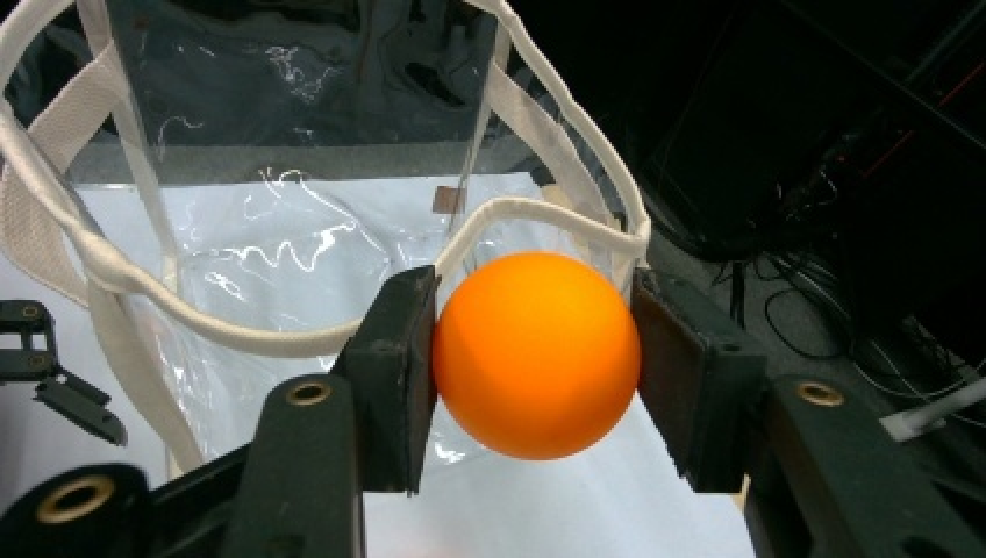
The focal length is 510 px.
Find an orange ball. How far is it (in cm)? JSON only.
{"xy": [536, 349], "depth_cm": 8.2}
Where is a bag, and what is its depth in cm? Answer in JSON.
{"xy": [282, 149], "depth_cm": 39.9}
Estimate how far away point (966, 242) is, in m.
1.197
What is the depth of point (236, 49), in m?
0.302
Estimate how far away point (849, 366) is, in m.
1.469
